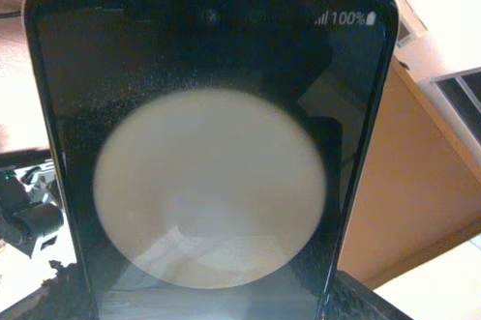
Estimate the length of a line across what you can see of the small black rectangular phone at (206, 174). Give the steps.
Real size ~ 7.3 cm
Edges: (57, 174), (358, 174)
Apparent size = 358 - 57 = 301 px
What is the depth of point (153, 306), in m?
0.10
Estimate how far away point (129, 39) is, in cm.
6.4
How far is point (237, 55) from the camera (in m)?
0.07
